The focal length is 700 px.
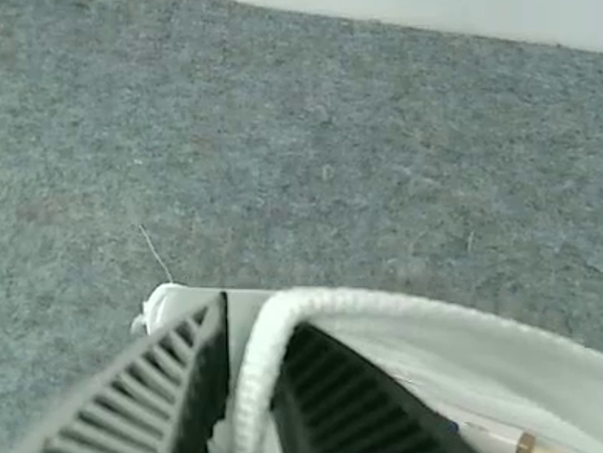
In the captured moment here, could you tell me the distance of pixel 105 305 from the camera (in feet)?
1.033

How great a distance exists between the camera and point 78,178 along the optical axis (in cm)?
35.0

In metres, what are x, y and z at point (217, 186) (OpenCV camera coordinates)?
(-0.042, -0.020, 0.350)

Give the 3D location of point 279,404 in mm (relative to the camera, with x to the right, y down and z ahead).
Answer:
(-4, 28, 113)

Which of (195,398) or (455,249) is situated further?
(455,249)

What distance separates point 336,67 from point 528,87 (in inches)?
4.34

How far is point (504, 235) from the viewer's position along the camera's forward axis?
0.341 meters

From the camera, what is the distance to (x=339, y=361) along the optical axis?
11.1 centimetres

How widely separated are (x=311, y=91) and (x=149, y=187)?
4.17 inches

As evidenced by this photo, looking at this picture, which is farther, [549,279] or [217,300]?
[549,279]

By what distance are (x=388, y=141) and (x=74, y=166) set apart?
0.162 metres

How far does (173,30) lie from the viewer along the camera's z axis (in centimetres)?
40.8

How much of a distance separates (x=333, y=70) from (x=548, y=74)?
0.125 metres

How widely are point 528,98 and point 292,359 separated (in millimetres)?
318

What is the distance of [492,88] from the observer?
394 mm

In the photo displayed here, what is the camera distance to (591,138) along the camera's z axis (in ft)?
1.234

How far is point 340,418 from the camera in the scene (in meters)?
0.099

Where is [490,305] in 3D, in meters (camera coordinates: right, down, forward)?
(0.087, 0.036, 0.321)

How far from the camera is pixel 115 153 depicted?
359 mm

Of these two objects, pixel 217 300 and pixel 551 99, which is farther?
pixel 551 99
